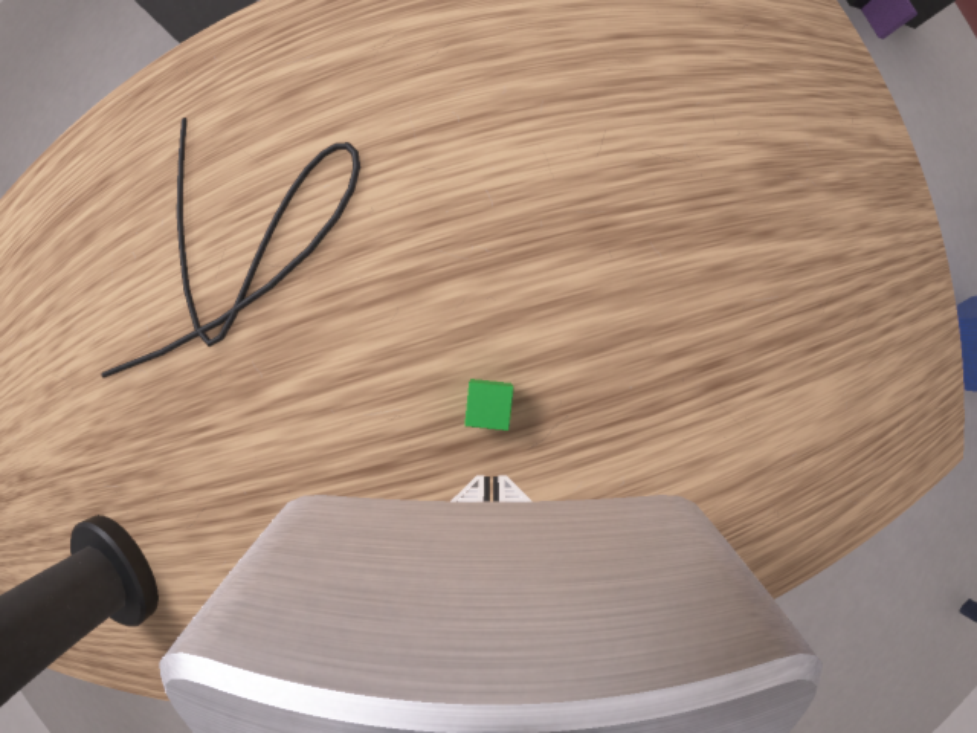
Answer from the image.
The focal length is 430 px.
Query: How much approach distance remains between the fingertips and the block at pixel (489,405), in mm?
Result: around 42 mm
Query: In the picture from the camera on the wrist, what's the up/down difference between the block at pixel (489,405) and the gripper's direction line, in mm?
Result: up by 17 mm
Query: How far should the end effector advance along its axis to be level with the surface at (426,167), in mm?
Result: around 81 mm
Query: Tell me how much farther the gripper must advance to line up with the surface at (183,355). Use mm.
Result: around 64 mm
